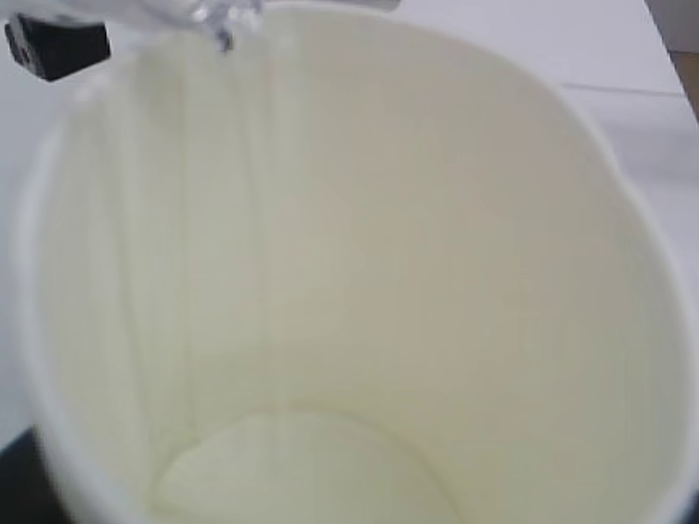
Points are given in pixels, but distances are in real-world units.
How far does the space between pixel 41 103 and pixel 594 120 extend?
251 millimetres

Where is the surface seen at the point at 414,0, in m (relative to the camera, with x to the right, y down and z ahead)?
(0.039, -0.156, 0.467)

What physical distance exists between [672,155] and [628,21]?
14.1 centimetres

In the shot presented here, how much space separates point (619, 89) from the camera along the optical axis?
0.392 m

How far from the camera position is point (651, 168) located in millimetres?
340

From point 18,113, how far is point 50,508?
0.991 ft

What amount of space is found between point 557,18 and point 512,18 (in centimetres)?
2.6

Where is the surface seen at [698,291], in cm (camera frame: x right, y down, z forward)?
(11.8, 0.9, 28.1)

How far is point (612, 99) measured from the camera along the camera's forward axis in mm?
385

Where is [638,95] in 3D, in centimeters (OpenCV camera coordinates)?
(13.9, -8.0, 38.9)

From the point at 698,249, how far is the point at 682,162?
6.1 centimetres

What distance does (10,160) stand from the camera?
31.5cm

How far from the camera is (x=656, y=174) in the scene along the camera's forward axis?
33.7cm

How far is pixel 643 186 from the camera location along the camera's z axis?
32.9 centimetres

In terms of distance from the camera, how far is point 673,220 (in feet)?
1.024

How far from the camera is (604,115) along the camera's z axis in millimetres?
372

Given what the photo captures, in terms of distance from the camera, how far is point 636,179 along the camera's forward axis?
1.091 ft
